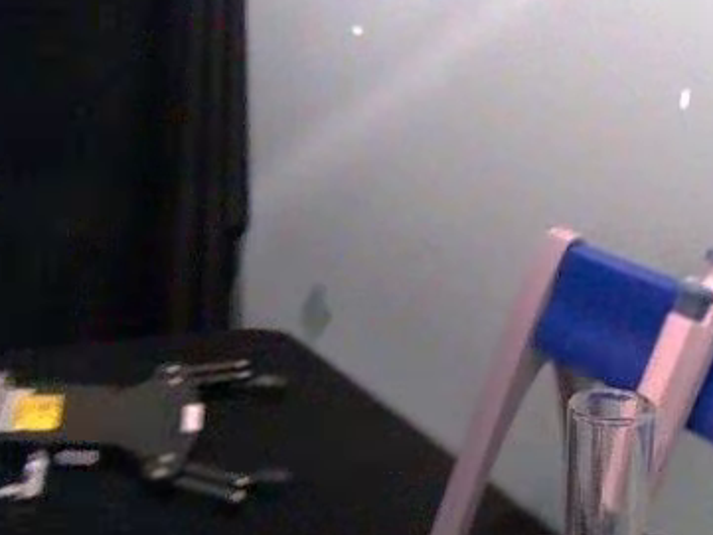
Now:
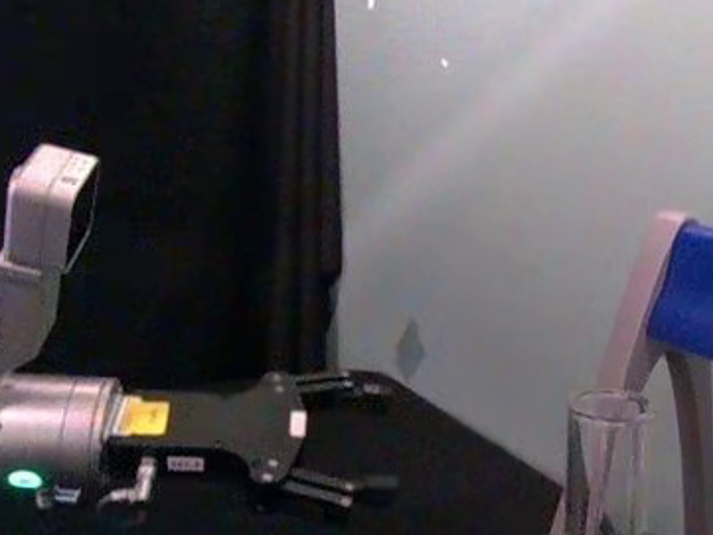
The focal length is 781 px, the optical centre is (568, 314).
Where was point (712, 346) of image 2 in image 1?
[589, 362]
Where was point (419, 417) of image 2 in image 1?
[322, 384]
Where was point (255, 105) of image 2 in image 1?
[156, 52]
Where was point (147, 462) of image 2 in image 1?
[38, 457]
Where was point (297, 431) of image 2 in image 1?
[191, 425]
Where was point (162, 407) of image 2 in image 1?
[55, 402]
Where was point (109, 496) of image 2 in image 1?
[0, 491]
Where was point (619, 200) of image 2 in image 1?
[521, 193]
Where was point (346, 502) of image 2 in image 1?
[238, 497]
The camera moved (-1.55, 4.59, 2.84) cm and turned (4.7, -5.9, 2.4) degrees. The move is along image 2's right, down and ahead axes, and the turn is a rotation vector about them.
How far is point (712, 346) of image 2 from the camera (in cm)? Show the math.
Same point in image 1: (589, 362)
Lens distortion: small
Without the rotation = (589, 362) rotated by (-4.7, 5.9, -2.4) degrees = (674, 425)
Shift in y = 425 - 346 = 79 px
Pixels from centre = 425 - 314 = 111 px
Depth = (focal length * move down - pixels from centre * move ahead) / shift = (781 * 4.59 - 111 * 2.84) / 79 = (3584.79 - 315.24) / 79 = 3269.55 / 79 = 41.4 cm
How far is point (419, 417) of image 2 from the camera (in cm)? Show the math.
Same point in image 1: (322, 384)
Lens distortion: small
Without the rotation = (322, 384) rotated by (-4.7, 5.9, -2.4) degrees = (410, 455)
Shift in y = 455 - 417 = 38 px
Pixels from centre = 455 - 314 = 141 px
Depth = (focal length * move down - pixels from centre * move ahead) / shift = (781 * 4.59 - 141 * 2.84) / 38 = (3584.79 - 400.44) / 38 = 3184.35 / 38 = 83.8 cm
